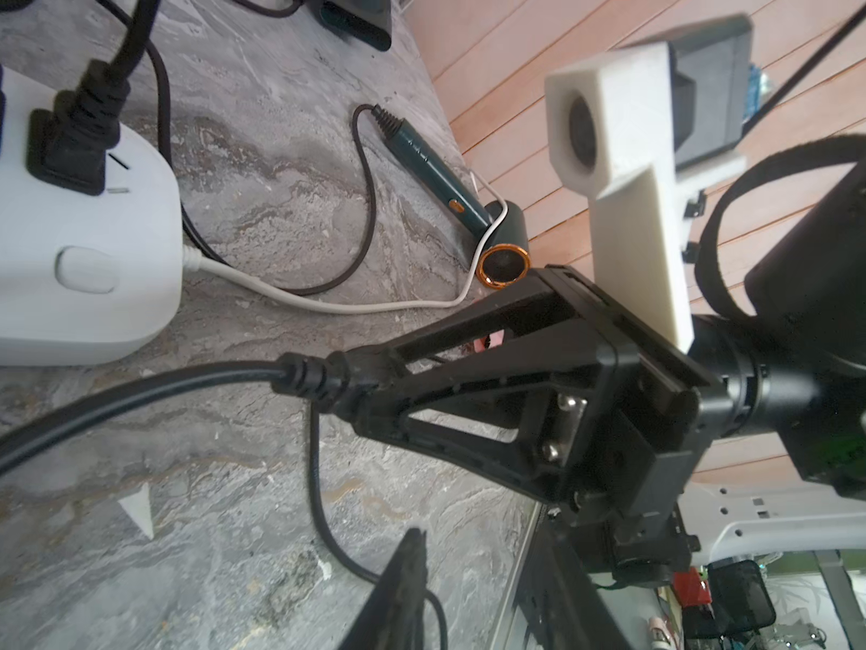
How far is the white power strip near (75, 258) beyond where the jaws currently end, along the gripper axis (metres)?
~0.064 m

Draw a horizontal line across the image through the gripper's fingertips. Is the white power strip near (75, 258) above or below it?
Above

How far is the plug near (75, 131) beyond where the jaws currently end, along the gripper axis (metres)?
~0.077 m

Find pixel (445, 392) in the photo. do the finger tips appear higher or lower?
Lower

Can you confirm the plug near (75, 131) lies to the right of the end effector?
No

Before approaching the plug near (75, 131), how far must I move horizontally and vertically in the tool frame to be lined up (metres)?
Left: 0.139 m; up: 0.089 m

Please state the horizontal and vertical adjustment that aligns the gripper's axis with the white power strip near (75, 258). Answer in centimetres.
Left: 14.5 cm; up: 5.2 cm

